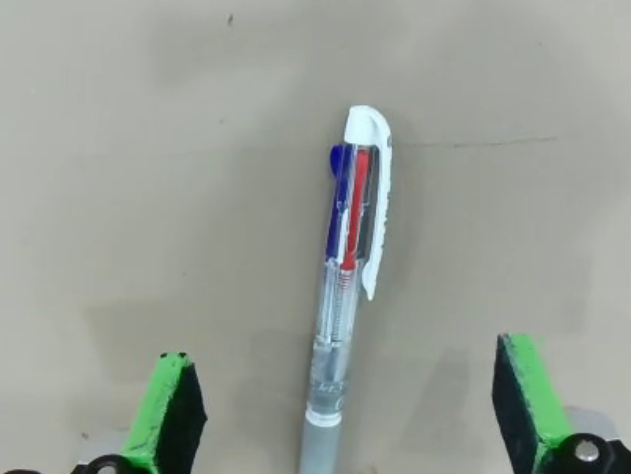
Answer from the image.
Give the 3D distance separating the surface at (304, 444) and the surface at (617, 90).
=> 5.7 inches
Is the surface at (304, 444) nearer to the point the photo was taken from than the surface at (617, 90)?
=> no
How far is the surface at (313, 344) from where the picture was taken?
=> 6.4 inches
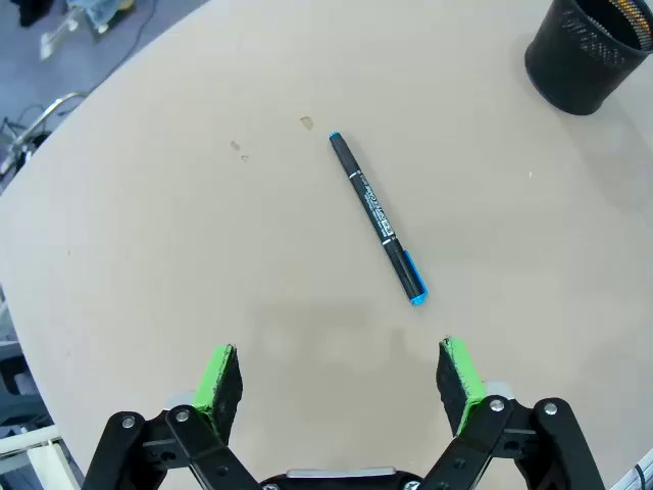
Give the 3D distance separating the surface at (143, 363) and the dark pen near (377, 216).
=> 8.5 inches
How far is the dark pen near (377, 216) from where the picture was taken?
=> 9.5 inches
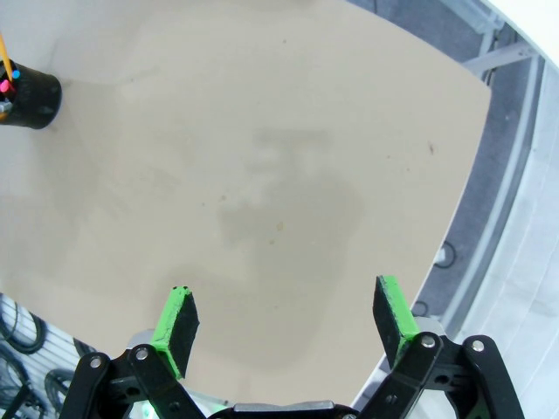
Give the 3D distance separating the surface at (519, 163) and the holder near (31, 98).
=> 69.1 inches
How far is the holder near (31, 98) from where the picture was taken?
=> 10.9 inches
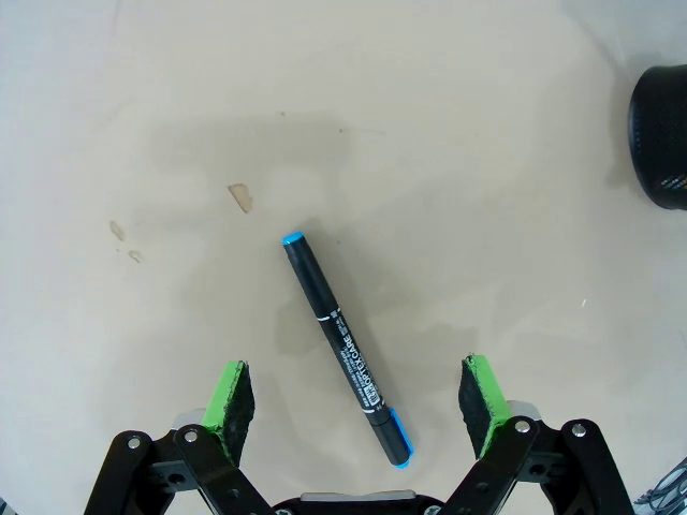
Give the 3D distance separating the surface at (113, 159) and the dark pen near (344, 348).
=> 5.0 inches
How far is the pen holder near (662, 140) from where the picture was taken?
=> 5.1 inches
